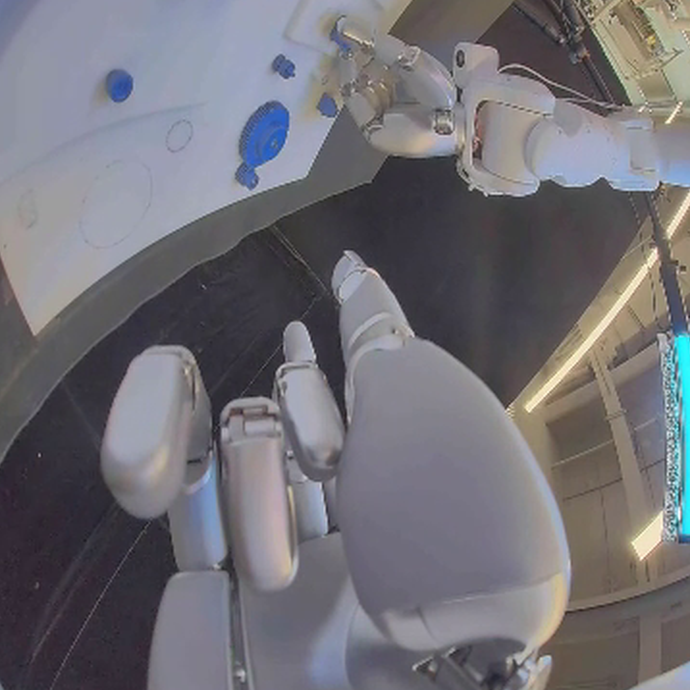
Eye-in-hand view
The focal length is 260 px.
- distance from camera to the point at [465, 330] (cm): 116.2
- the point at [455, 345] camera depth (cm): 118.6
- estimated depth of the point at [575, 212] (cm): 84.0
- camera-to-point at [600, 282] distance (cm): 89.9
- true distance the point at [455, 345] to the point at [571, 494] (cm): 240.9
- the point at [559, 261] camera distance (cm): 93.8
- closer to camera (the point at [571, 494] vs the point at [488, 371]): point at [488, 371]
